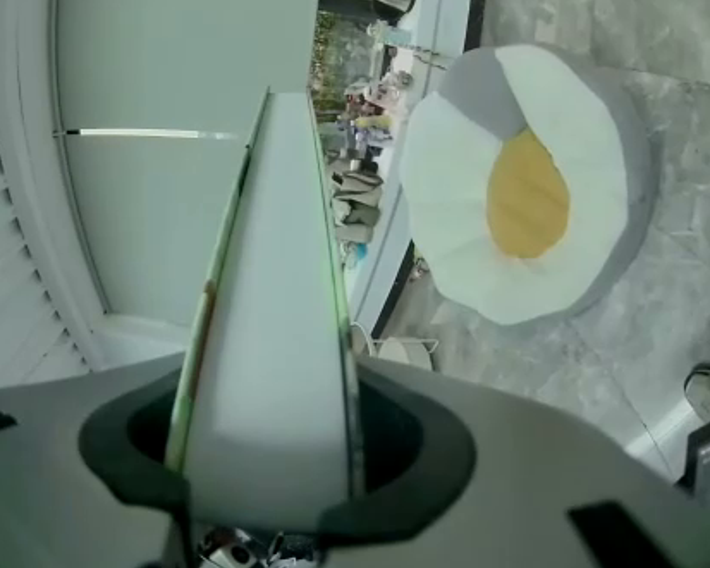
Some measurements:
(1) Is it the surface at (150, 233) or the surface at (482, 203) that's farther from the camera? Tell me briefly.
Solution: The more distant is the surface at (150, 233).
(2) From this vantage point, how far off is the surface at (408, 281)? Tell me briefly.
Solution: 1.91 metres, roughly.
(3) Looking at this photo, would you say the surface at (452, 346) is nearer to the camera than the surface at (466, 104)? Reply YES or NO.
Solution: NO
(4) I need to know which is nearer the camera, the surface at (184, 117) or the surface at (387, 326). Tell me briefly.
Solution: the surface at (184, 117)
